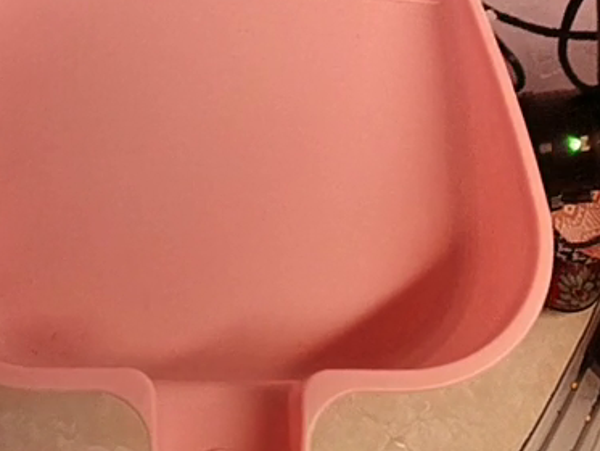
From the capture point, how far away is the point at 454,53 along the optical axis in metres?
0.149

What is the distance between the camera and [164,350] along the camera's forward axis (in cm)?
11.8

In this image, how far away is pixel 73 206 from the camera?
0.123 metres

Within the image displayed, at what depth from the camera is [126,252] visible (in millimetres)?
123

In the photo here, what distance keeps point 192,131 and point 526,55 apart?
2.114ft

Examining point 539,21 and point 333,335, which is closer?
point 333,335

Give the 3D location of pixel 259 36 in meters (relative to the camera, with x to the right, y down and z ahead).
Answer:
(-0.010, -0.050, 0.145)

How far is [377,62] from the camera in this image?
149 mm

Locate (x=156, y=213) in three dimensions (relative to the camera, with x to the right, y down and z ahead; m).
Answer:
(-0.033, -0.003, 0.127)

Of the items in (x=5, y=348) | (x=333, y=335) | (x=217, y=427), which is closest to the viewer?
(x=217, y=427)

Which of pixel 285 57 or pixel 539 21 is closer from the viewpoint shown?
pixel 285 57

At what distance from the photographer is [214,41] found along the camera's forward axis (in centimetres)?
14.3

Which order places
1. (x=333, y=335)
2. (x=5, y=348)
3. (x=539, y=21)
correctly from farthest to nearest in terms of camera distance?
(x=539, y=21) > (x=333, y=335) > (x=5, y=348)

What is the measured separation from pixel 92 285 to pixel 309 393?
5.9cm

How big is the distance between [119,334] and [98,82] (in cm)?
6.3

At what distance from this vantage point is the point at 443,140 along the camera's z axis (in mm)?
145

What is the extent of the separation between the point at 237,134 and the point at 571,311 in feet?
1.453

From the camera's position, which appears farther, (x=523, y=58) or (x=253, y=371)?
(x=523, y=58)

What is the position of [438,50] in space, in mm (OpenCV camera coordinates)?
(40, -48, 152)

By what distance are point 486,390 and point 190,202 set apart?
367 millimetres

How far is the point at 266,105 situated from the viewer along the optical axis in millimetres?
140

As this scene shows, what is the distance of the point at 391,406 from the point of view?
0.392 m
